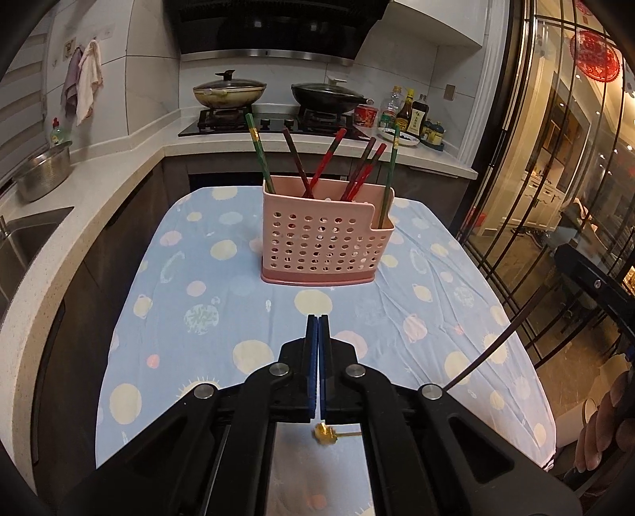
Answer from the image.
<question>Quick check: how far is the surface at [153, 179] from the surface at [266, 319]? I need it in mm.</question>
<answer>642 millimetres.</answer>
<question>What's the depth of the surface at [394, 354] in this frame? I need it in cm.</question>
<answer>30.1 centimetres.</answer>
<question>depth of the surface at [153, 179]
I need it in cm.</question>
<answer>62.2 centimetres.</answer>
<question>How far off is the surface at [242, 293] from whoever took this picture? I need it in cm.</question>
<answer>34.0 centimetres.</answer>
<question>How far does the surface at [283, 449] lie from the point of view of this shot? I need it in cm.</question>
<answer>19.4 centimetres.</answer>
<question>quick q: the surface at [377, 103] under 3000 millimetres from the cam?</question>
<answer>Yes.</answer>
